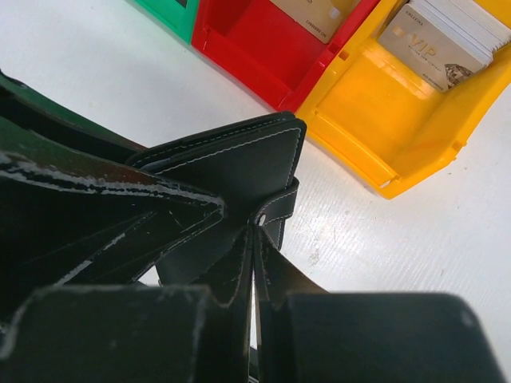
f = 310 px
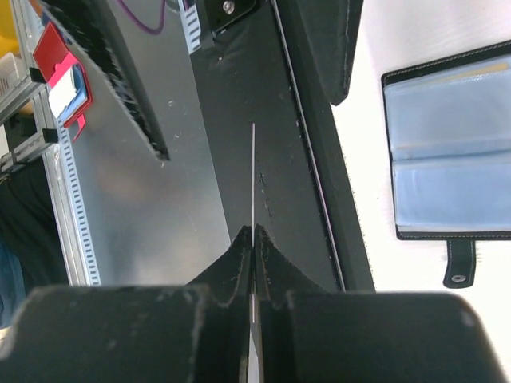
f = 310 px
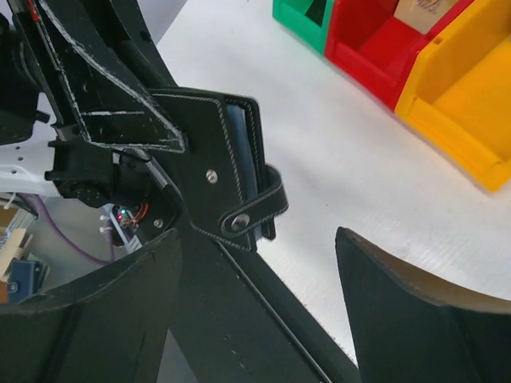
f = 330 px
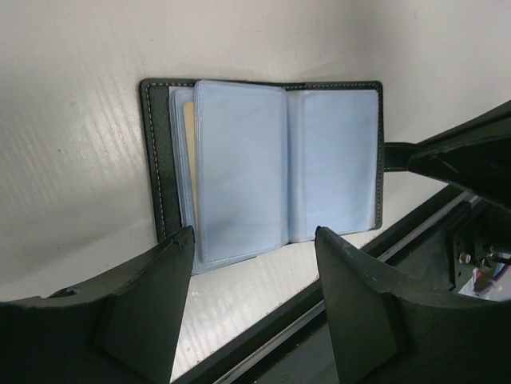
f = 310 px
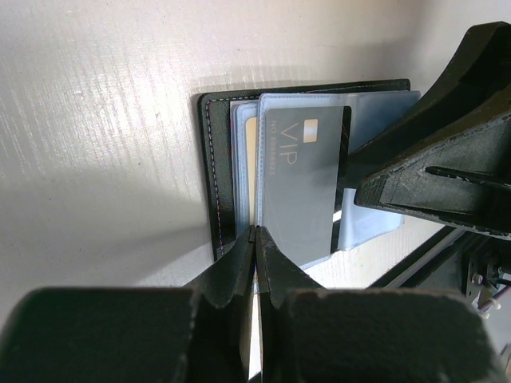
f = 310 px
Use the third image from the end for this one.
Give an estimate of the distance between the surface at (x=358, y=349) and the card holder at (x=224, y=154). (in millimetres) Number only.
114
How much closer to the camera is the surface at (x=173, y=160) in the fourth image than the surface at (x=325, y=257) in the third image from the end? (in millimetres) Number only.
210
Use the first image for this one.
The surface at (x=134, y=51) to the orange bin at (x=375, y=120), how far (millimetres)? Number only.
260
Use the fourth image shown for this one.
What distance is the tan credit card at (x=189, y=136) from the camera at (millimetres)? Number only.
151
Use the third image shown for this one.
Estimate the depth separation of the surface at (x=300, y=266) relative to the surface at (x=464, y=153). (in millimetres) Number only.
95
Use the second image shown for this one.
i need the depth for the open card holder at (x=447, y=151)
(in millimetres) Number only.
266
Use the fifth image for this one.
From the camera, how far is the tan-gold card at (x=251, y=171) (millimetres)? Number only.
140
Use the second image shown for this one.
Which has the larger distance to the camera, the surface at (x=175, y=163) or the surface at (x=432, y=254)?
surface at (x=175, y=163)
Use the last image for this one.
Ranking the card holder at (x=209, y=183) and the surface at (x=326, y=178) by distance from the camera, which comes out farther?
surface at (x=326, y=178)
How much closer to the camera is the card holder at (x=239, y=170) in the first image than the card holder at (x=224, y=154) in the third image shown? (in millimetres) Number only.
54
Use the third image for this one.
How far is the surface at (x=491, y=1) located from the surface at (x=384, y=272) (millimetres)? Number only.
292
